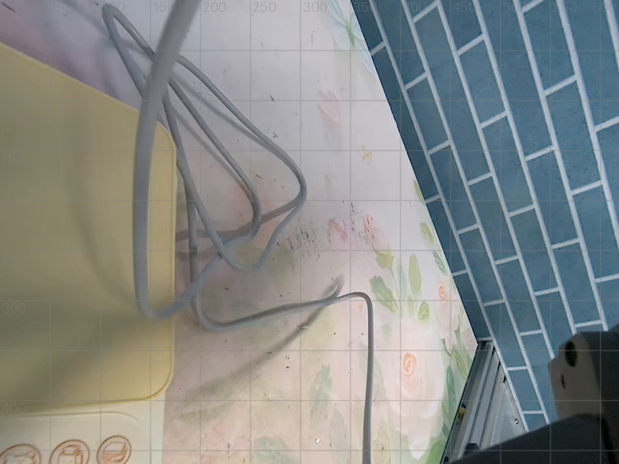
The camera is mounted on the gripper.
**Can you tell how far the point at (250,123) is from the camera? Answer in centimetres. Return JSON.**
{"result_cm": 29.2}

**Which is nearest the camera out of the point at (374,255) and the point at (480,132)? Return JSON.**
{"result": "point at (374,255)"}

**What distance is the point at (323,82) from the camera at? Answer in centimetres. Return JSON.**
{"result_cm": 39.6}

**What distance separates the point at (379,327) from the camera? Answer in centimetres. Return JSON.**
{"result_cm": 34.5}

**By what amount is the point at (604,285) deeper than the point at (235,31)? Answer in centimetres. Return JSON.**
{"result_cm": 14.9}

